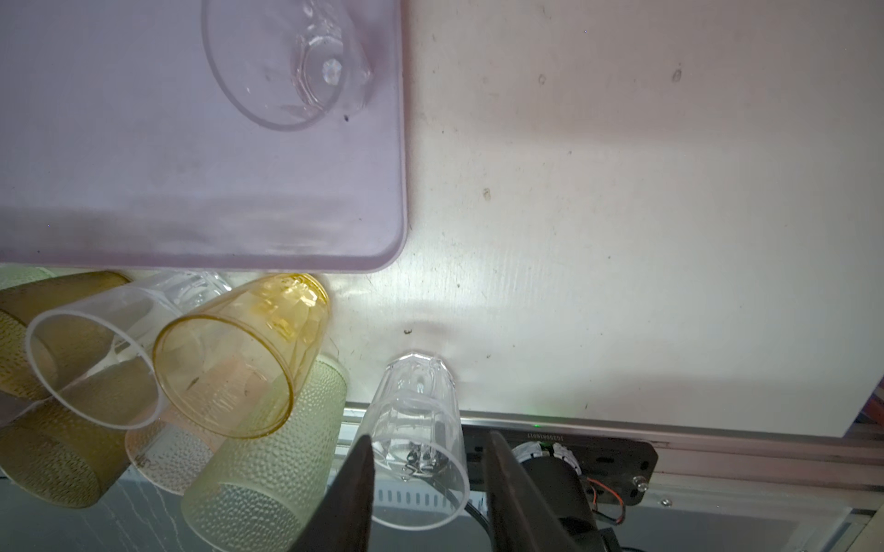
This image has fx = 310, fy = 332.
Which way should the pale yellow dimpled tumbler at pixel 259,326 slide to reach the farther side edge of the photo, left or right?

Right

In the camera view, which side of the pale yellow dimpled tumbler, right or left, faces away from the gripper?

Left

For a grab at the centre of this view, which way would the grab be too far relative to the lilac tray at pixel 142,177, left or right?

Right

